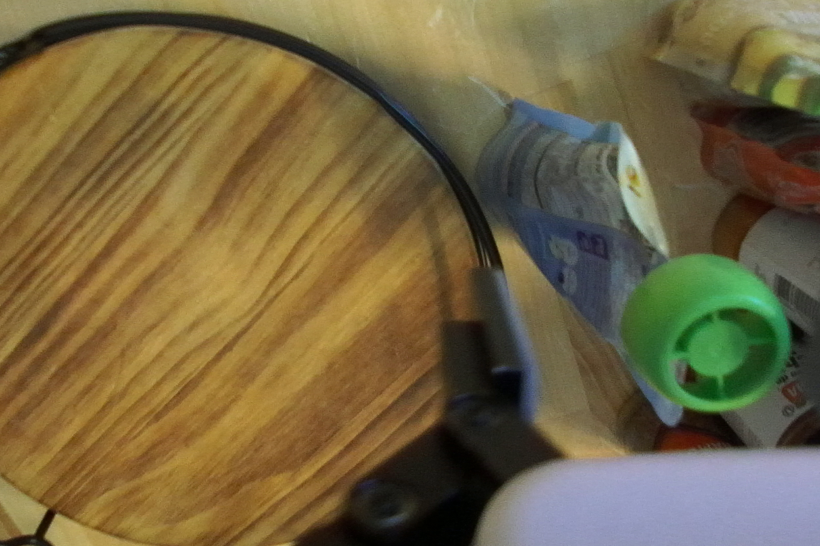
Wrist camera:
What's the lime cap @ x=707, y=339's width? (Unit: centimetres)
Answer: Close to 3.3 cm.
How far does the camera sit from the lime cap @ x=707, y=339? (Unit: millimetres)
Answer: About 140 mm.
